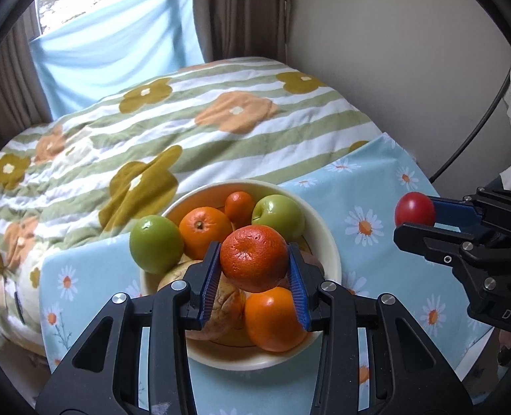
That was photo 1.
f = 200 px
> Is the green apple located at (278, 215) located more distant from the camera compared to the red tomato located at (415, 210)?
Yes
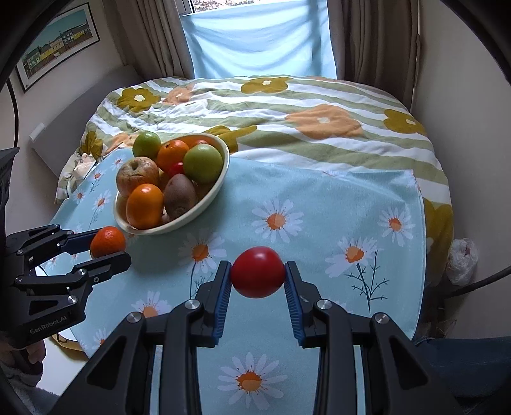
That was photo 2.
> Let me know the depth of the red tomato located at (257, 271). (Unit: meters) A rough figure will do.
0.11 metres
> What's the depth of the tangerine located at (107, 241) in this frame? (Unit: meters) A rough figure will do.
0.13 metres
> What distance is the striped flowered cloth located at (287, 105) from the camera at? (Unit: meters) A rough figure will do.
0.73 metres
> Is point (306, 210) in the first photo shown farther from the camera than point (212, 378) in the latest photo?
Yes
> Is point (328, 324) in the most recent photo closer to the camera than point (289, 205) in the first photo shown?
Yes
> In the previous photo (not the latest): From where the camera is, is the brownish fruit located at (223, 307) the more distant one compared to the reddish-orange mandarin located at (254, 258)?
Yes
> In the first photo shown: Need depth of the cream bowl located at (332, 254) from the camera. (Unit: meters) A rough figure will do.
0.19 metres
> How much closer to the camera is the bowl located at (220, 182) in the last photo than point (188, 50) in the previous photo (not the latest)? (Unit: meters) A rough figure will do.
0.76 metres
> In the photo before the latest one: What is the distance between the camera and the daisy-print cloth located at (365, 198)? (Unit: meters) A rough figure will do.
0.27 metres
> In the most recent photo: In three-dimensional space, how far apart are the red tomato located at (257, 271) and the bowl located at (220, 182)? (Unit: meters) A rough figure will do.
0.15 metres
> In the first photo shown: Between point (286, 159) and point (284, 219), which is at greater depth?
Point (286, 159)
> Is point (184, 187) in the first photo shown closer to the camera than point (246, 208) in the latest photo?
No
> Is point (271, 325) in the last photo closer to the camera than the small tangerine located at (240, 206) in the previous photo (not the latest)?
Yes
